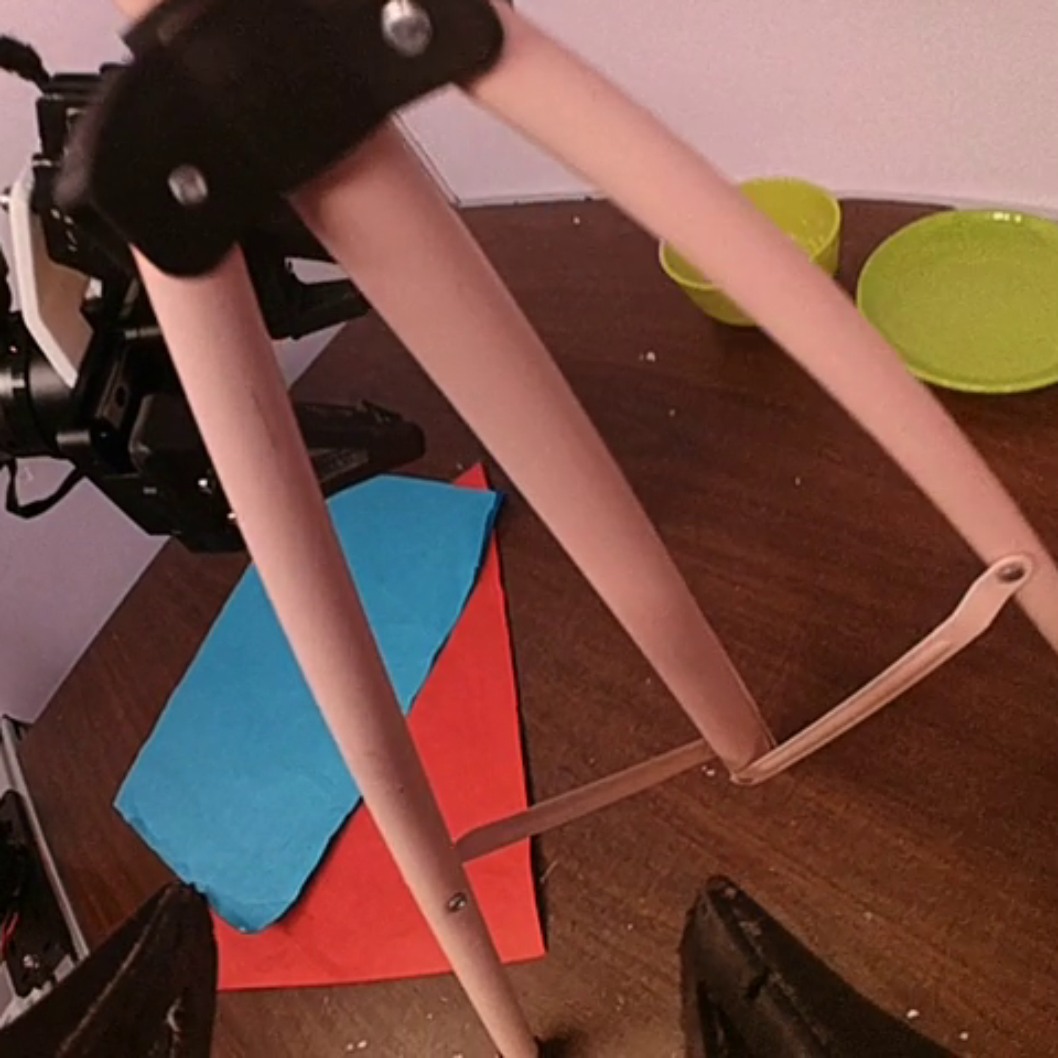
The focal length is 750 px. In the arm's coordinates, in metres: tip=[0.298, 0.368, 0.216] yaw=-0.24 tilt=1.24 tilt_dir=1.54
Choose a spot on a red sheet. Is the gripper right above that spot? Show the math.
Red sheet: pixel (355, 926)
Spot straight below the gripper: (744, 1005)
Error right in the picture ~ -0.175 m
Error up in the picture ~ 0.062 m
Picture right, in the arm's axes = (cos(yaw), sin(yaw)) = (cos(-0.24), sin(-0.24)) = (0.971, -0.238)
Picture up, in the arm's axes = (-sin(yaw), cos(yaw)) = (0.238, 0.971)
Move = error right * picture right + error up * picture up = -0.175 * (0.971, -0.238) + 0.062 * (0.238, 0.971) = (-0.155, 0.102) m
Target = tip + move = (0.298, 0.368) + (-0.155, 0.102) = (0.143, 0.470) m
Length of the move = sqrt((-0.155)**2 + 0.102**2) = 0.186 m
Lined up (within 0.02 m)? 0.186 >= 0.02, so no
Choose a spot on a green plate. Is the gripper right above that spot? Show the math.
Green plate: pixel (990, 298)
Spot straight below the gripper: (744, 1005)
Error right in the picture ~ 0.237 m
Error up in the picture ~ 0.280 m
Picture right, in the arm's axes = (cos(yaw), sin(yaw)) = (cos(-0.24), sin(-0.24)) = (0.971, -0.238)
Picture up, in the arm's axes = (-sin(yaw), cos(yaw)) = (0.238, 0.971)
Move = error right * picture right + error up * picture up = 0.237 * (0.971, -0.238) + 0.280 * (0.238, 0.971) = (0.297, 0.215) m
Target = tip + move = (0.298, 0.368) + (0.297, 0.215) = (0.595, 0.583) m
Length of the move = sqrt(0.297**2 + 0.215**2) = 0.367 m
Lined up (within 0.02 m)? 0.367 >= 0.02, so no
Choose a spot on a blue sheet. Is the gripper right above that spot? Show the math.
Blue sheet: pixel (236, 792)
Spot straight below the gripper: (744, 1005)
Error right in the picture ~ -0.264 m
Error up in the picture ~ 0.154 m
Picture right, in the arm's axes = (cos(yaw), sin(yaw)) = (cos(-0.24), sin(-0.24)) = (0.971, -0.238)
Picture up, in the arm's axes = (-sin(yaw), cos(yaw)) = (0.238, 0.971)
Move = error right * picture right + error up * picture up = -0.264 * (0.971, -0.238) + 0.154 * (0.238, 0.971) = (-0.220, 0.212) m
Target = tip + move = (0.298, 0.368) + (-0.220, 0.212) = (0.078, 0.580) m
Length of the move = sqrt((-0.220)**2 + 0.212**2) = 0.306 m
Lined up (within 0.02 m)? 0.306 >= 0.02, so no
